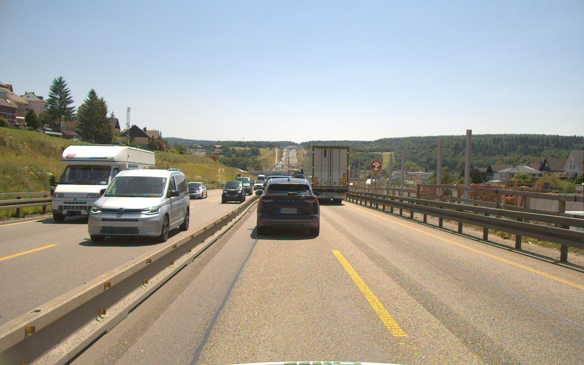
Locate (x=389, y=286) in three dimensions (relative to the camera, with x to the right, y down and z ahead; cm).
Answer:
(138, 151, 731)

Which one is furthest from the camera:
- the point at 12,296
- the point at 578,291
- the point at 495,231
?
the point at 495,231

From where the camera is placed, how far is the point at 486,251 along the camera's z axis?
11300 mm

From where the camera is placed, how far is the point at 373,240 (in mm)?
13333

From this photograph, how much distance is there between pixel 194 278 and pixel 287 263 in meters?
2.11

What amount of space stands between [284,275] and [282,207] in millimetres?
5165

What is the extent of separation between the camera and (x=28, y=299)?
6.25 m

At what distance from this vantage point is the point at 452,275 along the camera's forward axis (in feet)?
27.2

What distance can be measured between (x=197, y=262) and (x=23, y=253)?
3.78m

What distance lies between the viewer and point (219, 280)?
7.58 metres

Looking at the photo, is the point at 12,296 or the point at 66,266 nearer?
the point at 12,296

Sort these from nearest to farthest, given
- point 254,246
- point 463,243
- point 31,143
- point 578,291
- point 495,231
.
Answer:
point 578,291, point 254,246, point 463,243, point 495,231, point 31,143

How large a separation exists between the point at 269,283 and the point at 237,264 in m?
1.77

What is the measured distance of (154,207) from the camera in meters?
12.5

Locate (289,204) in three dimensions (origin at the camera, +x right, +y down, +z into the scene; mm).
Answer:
(-207, 635, 13174)

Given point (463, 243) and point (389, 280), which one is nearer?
point (389, 280)

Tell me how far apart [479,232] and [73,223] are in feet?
45.6

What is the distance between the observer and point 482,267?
9.14 metres

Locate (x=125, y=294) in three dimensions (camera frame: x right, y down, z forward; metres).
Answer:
(-1.99, 1.28, 5.70)

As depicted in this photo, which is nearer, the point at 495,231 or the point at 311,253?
the point at 311,253

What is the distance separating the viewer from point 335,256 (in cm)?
1024

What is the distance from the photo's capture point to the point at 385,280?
304 inches

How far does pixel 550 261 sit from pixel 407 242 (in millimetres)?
3741
